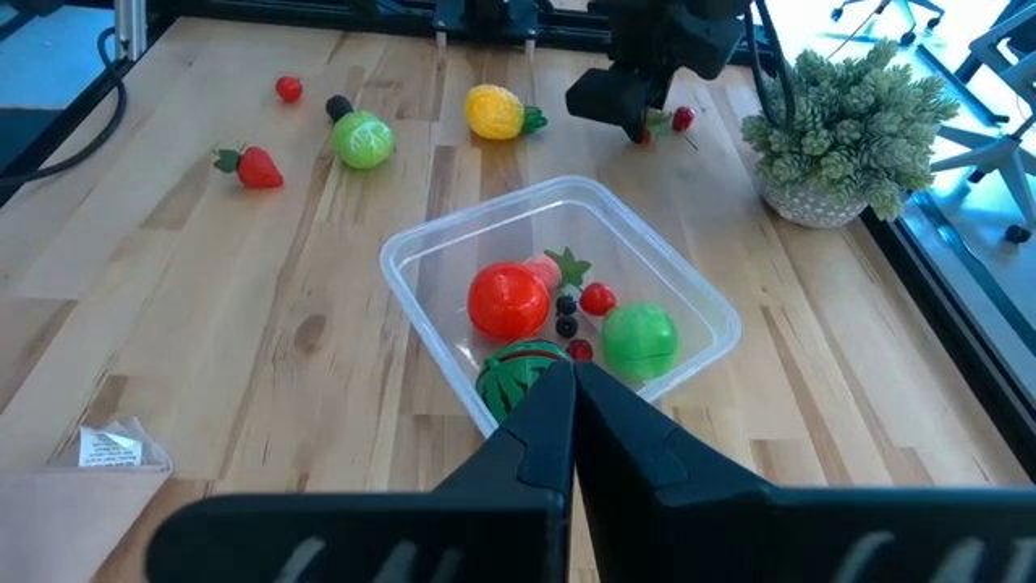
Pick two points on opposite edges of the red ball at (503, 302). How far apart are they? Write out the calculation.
Real span ≈ 5.3 cm
Endpoints: (467, 302), (549, 302)
Span in the image = 549 - 467 = 82 px
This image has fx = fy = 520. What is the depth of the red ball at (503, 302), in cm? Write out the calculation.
Distance = focal length · real span / span in the image = 520 · 5.3 / 82 = 33.6 cm
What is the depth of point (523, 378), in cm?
26.0
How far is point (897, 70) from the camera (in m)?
0.405
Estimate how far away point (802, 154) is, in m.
0.419
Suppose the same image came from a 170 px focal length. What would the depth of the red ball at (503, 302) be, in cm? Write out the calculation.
Distance = focal length · real span / span in the image = 170 · 5.3 / 82 = 11.0 cm
